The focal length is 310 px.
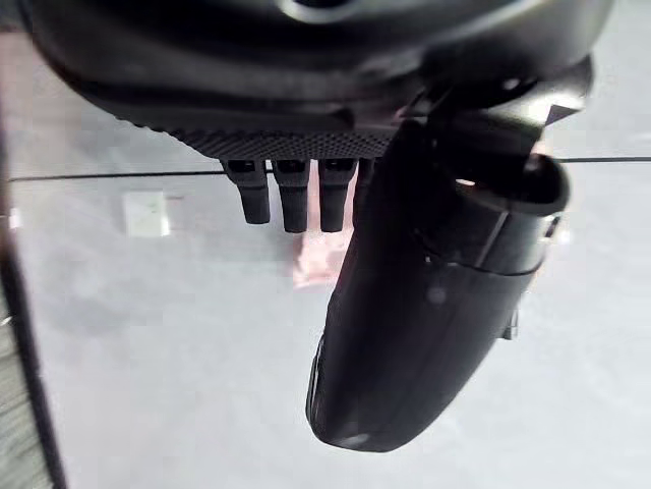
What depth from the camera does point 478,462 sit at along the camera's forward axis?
0.578 metres

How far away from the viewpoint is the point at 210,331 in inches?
24.31

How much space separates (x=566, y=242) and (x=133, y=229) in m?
0.782

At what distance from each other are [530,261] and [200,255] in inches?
24.58

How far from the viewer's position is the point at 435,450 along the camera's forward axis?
1.921 feet

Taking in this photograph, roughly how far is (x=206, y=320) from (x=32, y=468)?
25.49 inches

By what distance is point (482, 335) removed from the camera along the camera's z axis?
0.054 meters

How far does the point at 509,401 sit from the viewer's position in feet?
1.811

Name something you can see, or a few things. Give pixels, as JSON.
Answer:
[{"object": "towel", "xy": [317, 267]}]

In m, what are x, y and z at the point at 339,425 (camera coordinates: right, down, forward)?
(0.000, 0.037, 0.067)

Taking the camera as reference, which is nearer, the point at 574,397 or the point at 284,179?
the point at 284,179

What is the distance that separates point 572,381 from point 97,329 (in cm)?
93.1

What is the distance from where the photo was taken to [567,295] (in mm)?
512

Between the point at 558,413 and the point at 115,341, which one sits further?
the point at 115,341

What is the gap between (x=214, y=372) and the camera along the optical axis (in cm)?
63.0

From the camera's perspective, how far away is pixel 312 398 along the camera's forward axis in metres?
0.074

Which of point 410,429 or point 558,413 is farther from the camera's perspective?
point 558,413

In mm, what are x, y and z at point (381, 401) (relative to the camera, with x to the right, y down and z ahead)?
(8, 29, 61)
